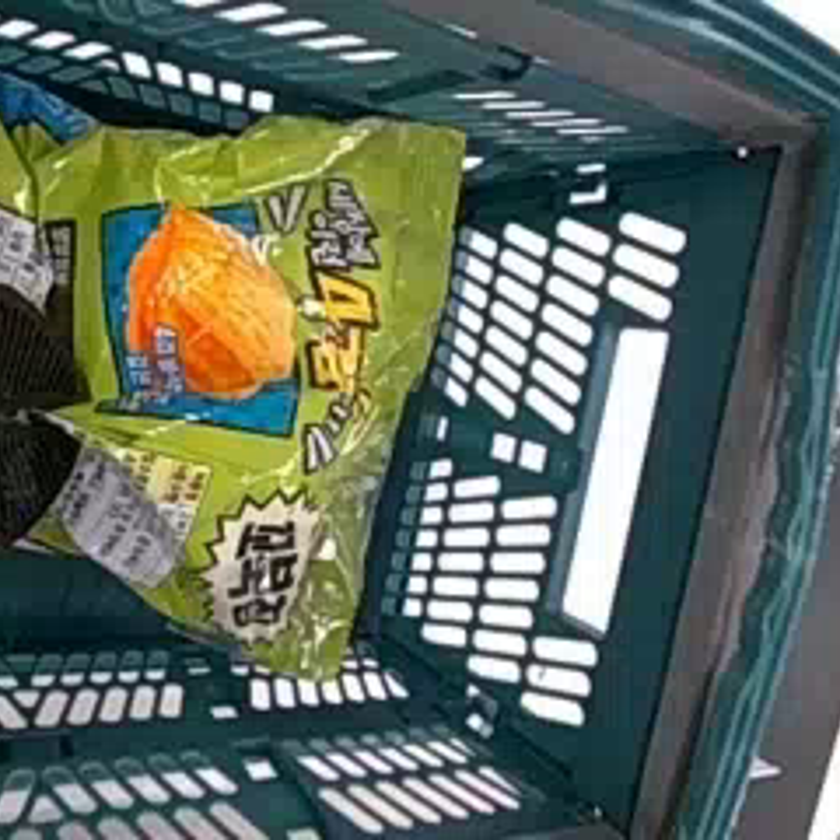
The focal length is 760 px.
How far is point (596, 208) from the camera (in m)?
0.254
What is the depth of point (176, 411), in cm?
21.3
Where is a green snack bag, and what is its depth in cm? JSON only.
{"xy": [253, 250], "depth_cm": 22.2}
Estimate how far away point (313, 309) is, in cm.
22.7
